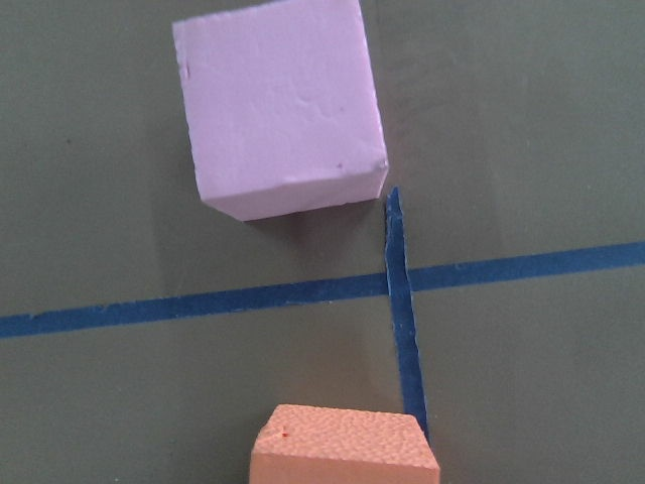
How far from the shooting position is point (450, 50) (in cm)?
21.2

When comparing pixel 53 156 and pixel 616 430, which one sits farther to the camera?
pixel 53 156

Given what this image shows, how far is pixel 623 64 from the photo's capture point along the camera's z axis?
0.208 m

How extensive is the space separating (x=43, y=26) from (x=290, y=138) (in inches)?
6.22

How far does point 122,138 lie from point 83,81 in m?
0.034

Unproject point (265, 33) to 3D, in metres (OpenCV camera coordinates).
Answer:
(-0.019, -0.069, 0.154)

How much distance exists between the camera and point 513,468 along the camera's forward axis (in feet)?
0.655

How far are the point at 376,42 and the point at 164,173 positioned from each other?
0.375 ft

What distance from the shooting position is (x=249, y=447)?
206 mm

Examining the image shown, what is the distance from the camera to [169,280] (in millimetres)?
212

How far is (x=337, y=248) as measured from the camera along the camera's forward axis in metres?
0.209

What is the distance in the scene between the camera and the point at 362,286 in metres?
0.207

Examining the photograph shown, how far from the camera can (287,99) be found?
0.153m

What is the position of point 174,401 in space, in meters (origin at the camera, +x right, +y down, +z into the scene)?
(-0.066, 0.070, 0.208)

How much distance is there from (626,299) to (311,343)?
0.138 m

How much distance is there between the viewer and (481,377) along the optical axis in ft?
0.665

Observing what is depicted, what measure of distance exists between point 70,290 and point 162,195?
0.061m

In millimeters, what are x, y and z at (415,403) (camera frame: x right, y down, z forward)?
(41, 69, 203)

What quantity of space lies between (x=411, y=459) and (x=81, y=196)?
0.180 metres
